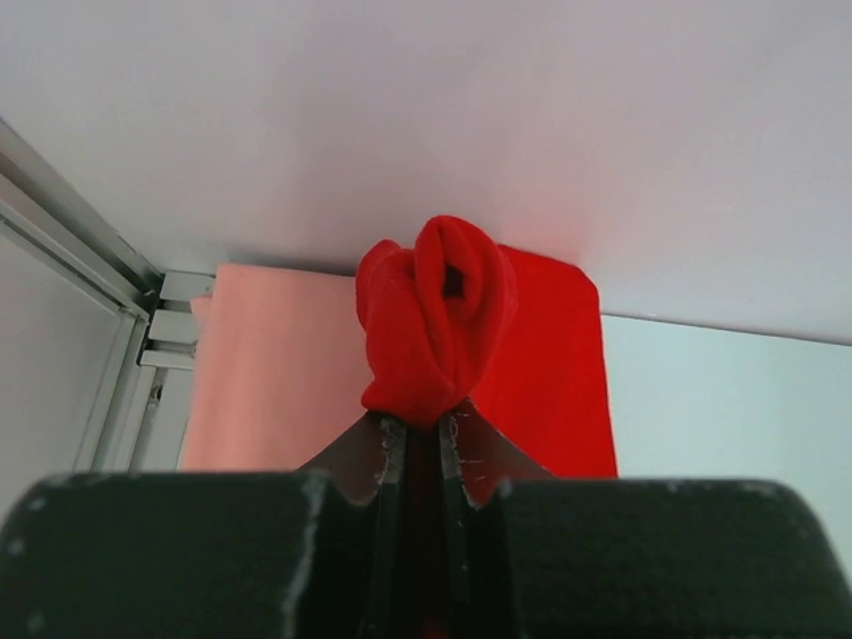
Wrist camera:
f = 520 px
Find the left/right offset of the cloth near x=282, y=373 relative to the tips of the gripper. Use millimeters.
left: 81

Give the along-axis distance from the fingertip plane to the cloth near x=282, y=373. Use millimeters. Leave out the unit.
83

